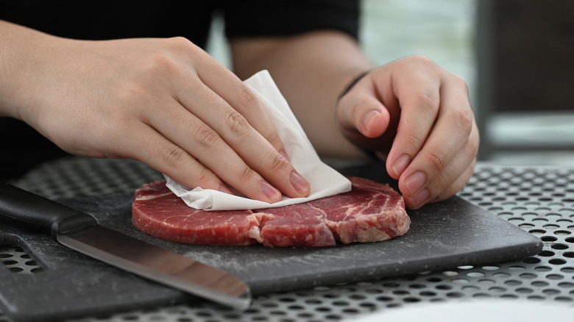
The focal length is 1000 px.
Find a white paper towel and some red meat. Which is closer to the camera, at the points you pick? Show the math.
White paper towel: pixel (293, 150), depth ≈ 66.1 cm
Red meat: pixel (276, 223), depth ≈ 56.7 cm
Compare the depths: 56.7 < 66.1
Closer to the camera: red meat
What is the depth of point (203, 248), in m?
0.56
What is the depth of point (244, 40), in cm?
98.8
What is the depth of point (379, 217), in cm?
56.8
